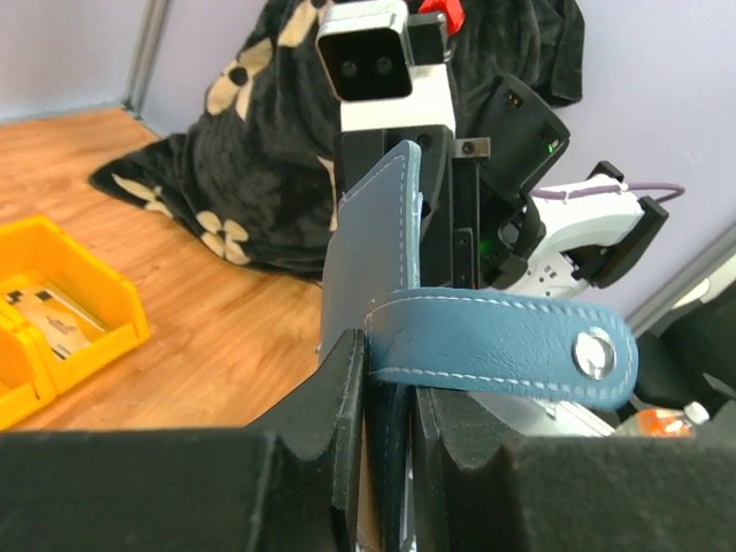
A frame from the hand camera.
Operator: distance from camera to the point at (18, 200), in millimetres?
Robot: 687 millimetres.
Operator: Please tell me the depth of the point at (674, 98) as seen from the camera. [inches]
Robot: 26.8 inches.
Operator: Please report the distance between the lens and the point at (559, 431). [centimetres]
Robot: 90.1 centimetres.
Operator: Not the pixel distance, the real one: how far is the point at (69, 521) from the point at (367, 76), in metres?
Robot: 0.244 metres.
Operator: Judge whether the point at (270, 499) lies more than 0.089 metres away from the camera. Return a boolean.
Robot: False
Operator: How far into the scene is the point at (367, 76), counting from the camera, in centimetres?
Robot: 24.7 centimetres.
